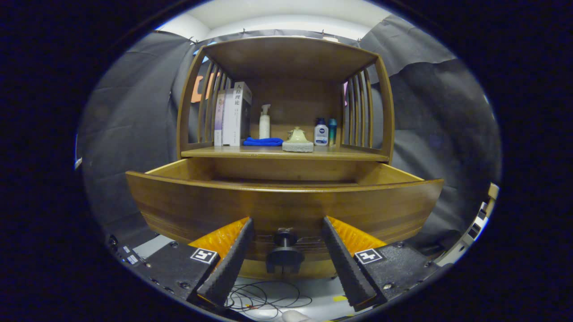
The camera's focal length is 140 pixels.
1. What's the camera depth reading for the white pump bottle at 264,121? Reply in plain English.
Approximately 57.0 cm.
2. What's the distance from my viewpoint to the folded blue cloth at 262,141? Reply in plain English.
The camera is 49.3 cm from the folded blue cloth at 262,141.
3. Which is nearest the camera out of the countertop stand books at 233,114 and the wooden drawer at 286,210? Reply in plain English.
The wooden drawer is in front.
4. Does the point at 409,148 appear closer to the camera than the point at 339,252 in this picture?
No
